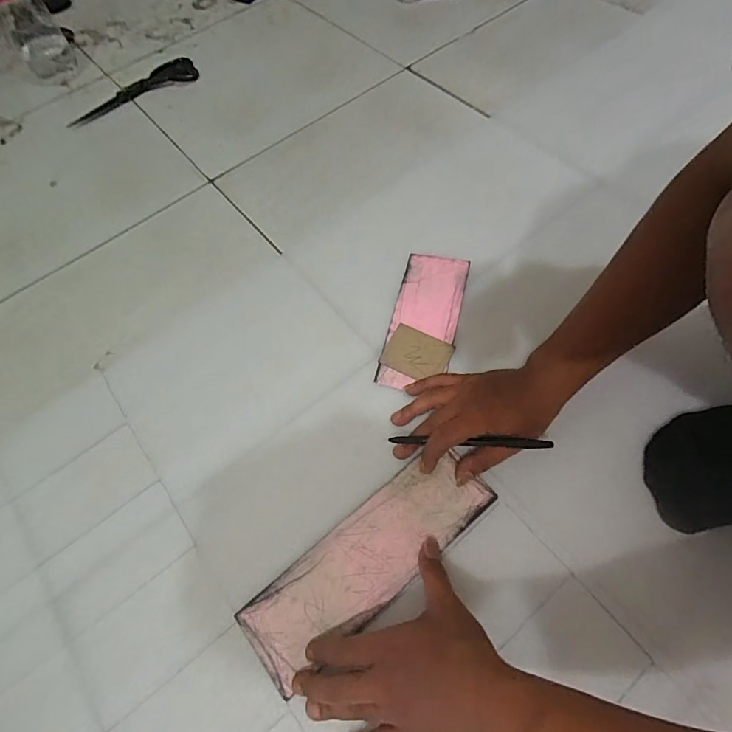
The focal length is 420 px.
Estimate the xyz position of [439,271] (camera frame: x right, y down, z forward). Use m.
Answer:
(0.091, -0.118, 0.523)

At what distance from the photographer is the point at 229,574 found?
0.393 m

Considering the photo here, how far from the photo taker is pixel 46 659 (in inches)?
14.61

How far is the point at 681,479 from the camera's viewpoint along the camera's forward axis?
1.293 ft

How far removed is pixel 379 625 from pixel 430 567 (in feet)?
0.216

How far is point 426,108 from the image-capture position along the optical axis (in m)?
0.665

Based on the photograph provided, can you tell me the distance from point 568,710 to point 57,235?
2.604 feet

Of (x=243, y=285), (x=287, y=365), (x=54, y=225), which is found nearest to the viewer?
(x=287, y=365)

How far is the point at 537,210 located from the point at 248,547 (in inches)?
21.44

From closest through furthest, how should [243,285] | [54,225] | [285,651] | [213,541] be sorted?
[285,651] → [213,541] → [243,285] → [54,225]

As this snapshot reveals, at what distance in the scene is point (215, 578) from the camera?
0.391m

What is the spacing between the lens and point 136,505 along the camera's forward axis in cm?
42.3

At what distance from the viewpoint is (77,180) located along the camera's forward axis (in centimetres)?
66.0

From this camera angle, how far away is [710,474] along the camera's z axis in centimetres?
38.9

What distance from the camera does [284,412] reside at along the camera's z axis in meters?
0.463

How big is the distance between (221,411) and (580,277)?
446 mm

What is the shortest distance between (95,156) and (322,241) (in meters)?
0.430

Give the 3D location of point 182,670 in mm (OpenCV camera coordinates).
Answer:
(-157, 260, 360)

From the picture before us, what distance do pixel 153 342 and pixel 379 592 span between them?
1.259 ft

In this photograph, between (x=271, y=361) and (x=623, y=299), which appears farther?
(x=271, y=361)

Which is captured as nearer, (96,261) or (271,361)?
(271,361)

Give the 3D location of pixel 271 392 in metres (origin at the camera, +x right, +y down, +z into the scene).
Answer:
(-0.107, 0.030, 0.476)

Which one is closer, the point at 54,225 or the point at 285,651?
the point at 285,651
